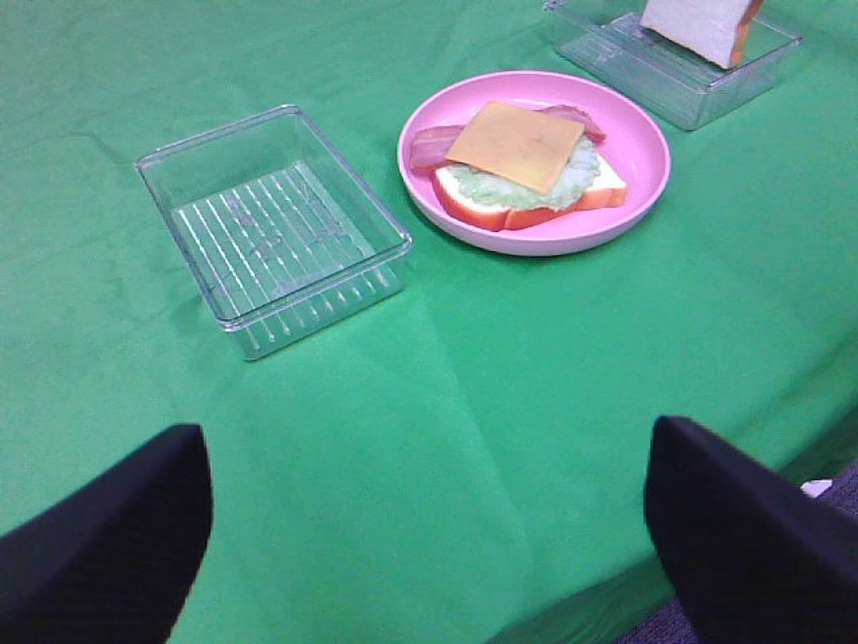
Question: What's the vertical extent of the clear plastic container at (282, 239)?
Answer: 5.0 centimeters

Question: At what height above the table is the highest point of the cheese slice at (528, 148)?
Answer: 3.6 centimeters

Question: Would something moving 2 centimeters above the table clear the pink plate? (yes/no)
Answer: no

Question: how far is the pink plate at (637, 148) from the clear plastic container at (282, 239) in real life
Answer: 29.3 centimeters

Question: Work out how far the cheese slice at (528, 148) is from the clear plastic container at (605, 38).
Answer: 17.3 centimeters

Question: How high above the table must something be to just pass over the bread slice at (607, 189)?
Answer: 2.4 centimeters

